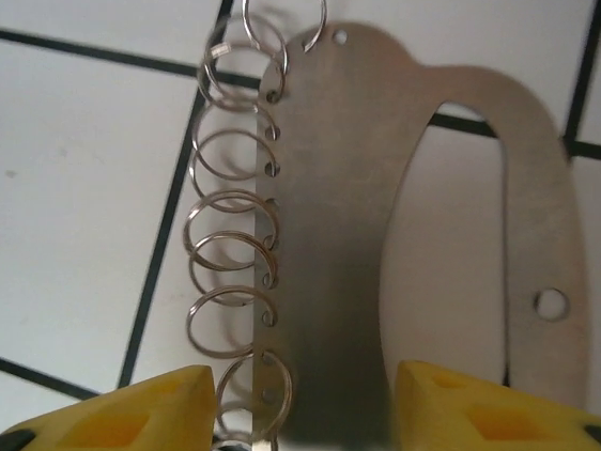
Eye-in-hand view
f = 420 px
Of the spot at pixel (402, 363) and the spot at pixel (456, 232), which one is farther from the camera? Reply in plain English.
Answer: The spot at pixel (456, 232).
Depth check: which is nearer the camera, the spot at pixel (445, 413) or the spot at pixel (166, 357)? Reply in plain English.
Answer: The spot at pixel (445, 413) is the nearer one.
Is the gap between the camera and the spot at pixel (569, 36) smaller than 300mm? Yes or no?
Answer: yes
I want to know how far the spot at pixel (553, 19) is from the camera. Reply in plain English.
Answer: It's roughly 111mm from the lens.
